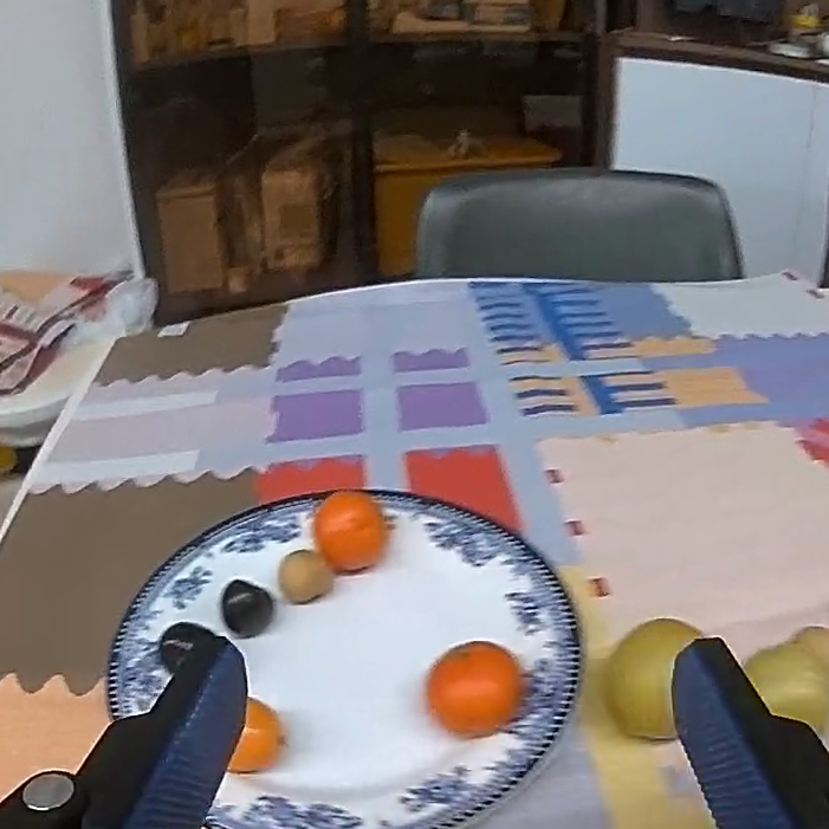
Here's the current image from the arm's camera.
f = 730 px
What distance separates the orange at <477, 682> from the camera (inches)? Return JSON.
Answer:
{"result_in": 10.8}
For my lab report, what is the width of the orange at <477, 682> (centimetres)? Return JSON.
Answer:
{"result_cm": 3.9}
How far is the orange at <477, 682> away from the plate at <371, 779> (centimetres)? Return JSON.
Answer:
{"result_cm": 5.9}
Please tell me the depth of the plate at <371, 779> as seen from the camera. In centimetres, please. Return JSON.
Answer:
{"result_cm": 26.9}
